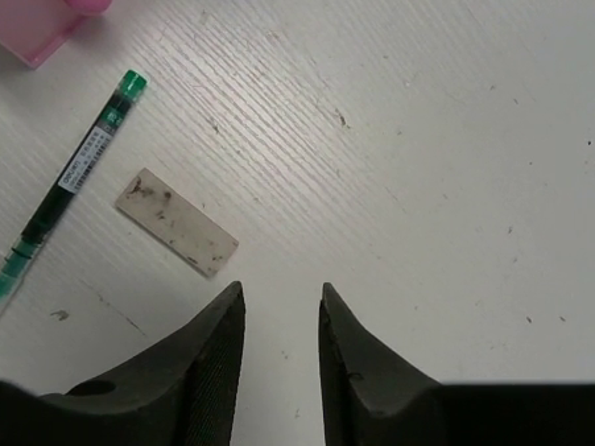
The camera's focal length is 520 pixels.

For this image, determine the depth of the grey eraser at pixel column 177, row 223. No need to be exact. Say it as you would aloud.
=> Nine inches
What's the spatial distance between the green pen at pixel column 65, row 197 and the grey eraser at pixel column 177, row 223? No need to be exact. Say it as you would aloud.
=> Two inches
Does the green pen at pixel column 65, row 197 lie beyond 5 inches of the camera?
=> Yes
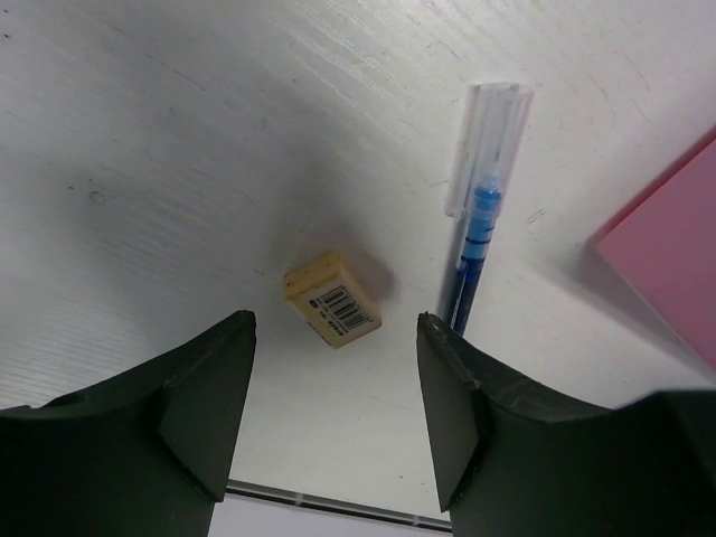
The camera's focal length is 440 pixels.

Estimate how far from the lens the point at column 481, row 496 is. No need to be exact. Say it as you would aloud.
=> Three inches
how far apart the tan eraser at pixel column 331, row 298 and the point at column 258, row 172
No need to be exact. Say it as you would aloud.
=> Two inches
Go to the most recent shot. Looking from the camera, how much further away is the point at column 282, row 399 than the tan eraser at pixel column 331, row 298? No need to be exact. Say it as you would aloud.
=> Two inches
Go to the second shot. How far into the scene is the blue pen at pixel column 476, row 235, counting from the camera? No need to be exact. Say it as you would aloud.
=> Six inches
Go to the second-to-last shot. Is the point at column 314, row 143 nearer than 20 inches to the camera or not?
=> Yes
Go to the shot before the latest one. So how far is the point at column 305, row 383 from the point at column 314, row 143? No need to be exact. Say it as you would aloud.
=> Five inches
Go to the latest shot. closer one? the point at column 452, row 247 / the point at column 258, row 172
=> The point at column 258, row 172
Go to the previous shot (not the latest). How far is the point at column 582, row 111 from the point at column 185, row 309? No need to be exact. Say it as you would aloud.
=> Nine inches
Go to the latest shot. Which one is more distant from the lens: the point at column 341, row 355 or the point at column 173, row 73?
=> The point at column 341, row 355
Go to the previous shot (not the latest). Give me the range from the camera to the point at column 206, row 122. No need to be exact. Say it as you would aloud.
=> Nine inches
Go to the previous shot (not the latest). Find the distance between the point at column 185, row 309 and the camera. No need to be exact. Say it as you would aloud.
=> Ten inches
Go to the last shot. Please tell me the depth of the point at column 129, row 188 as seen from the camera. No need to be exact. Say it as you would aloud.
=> Five inches
